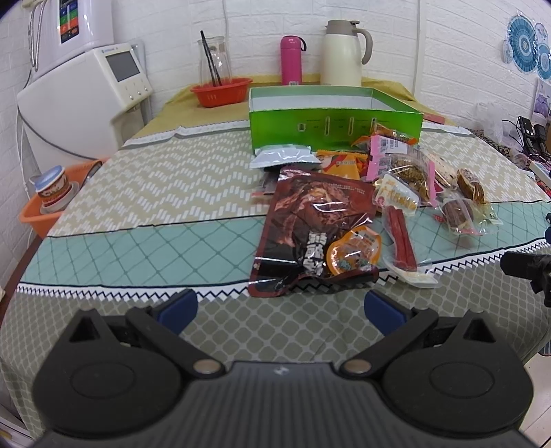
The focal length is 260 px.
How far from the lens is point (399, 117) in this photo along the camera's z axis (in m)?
0.342

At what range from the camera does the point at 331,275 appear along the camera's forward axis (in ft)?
0.599

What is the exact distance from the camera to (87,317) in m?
0.070

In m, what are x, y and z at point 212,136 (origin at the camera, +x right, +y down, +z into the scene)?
(-0.133, -0.171, 0.444)

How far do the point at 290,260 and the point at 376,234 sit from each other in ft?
0.226

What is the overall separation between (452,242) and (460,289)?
0.205 feet

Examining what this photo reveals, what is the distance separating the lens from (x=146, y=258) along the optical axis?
0.217 metres

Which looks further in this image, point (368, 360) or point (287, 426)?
point (368, 360)

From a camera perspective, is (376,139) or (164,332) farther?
(376,139)

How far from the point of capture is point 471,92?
2.464 ft

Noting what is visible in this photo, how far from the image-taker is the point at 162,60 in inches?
25.51

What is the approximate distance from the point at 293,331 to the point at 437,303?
11.6 cm

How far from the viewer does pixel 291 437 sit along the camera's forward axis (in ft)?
0.122

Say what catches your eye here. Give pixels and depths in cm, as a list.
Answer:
- dark brown pouch (310, 221): 22.6 cm

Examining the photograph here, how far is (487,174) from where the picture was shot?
12.94 inches

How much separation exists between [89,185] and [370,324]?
0.452 metres

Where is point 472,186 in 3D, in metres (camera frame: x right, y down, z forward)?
(0.239, -0.054, 0.258)

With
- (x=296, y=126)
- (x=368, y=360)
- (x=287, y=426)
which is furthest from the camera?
(x=296, y=126)
